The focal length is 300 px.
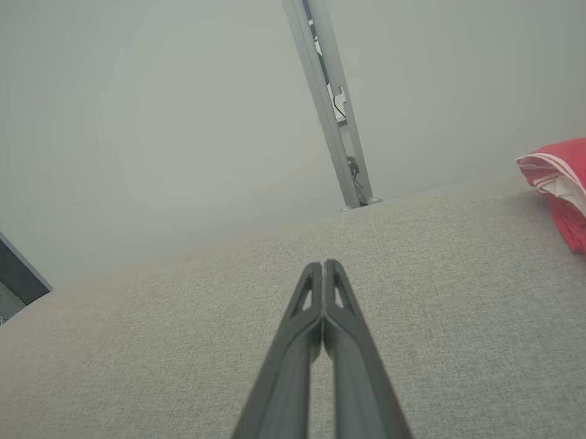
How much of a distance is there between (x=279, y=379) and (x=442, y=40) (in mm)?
686

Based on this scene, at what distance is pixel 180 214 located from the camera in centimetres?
79.5

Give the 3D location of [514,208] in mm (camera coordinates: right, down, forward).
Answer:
(229, -13, 291)

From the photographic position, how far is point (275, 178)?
72.3 centimetres

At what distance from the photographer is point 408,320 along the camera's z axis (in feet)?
0.704

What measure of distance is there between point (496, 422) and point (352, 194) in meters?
0.600

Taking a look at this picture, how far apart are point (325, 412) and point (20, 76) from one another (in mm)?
899

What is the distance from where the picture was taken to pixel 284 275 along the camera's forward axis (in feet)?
1.079

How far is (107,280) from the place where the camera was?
52.4cm

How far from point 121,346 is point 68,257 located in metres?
0.738

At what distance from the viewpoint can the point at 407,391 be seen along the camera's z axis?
17.1cm

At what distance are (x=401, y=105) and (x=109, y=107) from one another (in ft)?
2.060

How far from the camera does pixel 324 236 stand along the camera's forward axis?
0.380 metres

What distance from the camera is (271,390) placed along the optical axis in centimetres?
6.0

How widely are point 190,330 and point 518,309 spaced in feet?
0.949

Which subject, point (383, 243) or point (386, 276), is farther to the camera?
point (383, 243)

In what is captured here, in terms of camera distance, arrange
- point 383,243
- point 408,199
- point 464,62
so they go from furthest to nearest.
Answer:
point 464,62, point 408,199, point 383,243

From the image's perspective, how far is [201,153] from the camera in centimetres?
72.2

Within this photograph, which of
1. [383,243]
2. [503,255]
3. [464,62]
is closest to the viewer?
[503,255]

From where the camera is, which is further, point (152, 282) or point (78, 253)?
point (78, 253)

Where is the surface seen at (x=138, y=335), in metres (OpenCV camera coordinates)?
(-0.169, 0.127, 0.332)

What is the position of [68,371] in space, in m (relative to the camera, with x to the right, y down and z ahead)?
(-0.240, 0.162, 0.322)

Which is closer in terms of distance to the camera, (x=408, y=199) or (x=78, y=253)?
(x=408, y=199)
